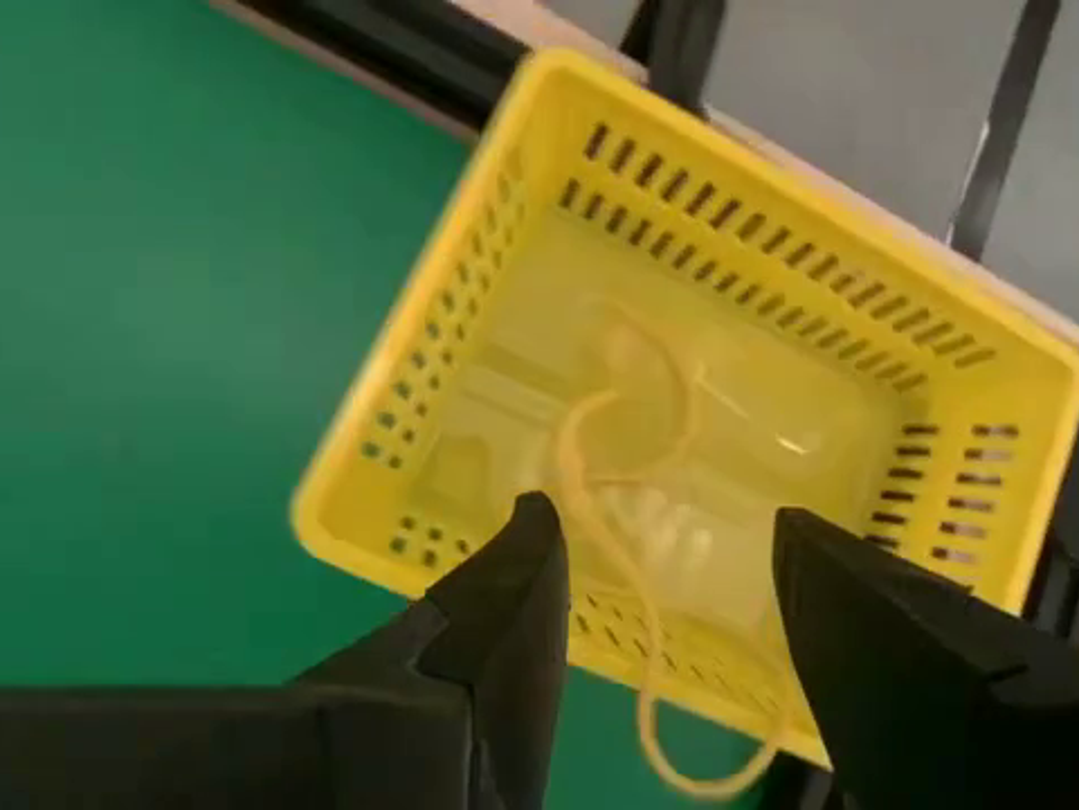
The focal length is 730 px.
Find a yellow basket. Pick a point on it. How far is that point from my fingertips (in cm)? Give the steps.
Where the fingertips would meet: at (686, 533), depth ≈ 10.9 cm
Yellow basket: at (891, 394), depth ≈ 21.9 cm
Forward = object depth − fingertip depth = 21.9 − 10.9 = 11.0 cm
Right of the fingertips ≈ 7.2 cm
Down from the fingertips ≈ -2.3 cm
Straight-line distance = √(forward² + right² + down²) = √(11.0² + 7.2² + (-2.3)²) = 13.3 cm
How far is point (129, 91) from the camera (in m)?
0.182
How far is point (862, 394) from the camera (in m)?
0.219
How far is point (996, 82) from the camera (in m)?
1.281
